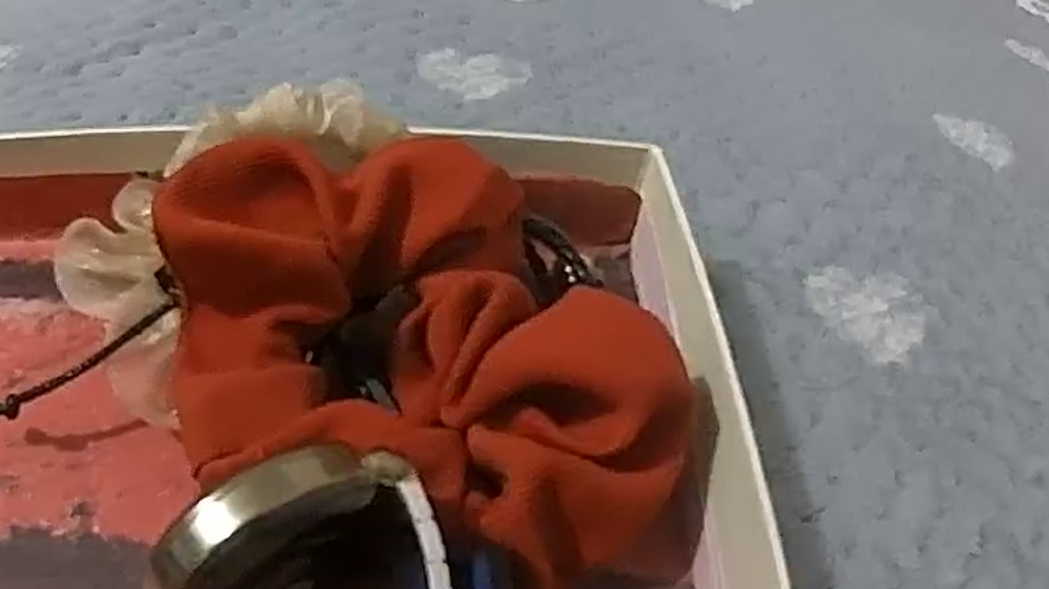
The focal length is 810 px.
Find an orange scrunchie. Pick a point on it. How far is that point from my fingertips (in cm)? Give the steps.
Where the fingertips would meet: pixel (447, 580), depth: about 12.9 cm
Orange scrunchie: pixel (543, 427), depth: about 13.1 cm
Ahead = object depth - fingertip depth = 13.1 - 12.9 = 0.2 cm
Right of the fingertips: about 1.6 cm
Down from the fingertips: about -2.5 cm
Distance = sqrt(ahead^2 + right^2 + down^2) = sqrt(0.2^2 + 1.6^2 + (-2.5)^2) = 3.0 cm
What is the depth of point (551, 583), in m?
0.128
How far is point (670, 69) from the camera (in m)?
0.291
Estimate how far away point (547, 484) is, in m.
0.127
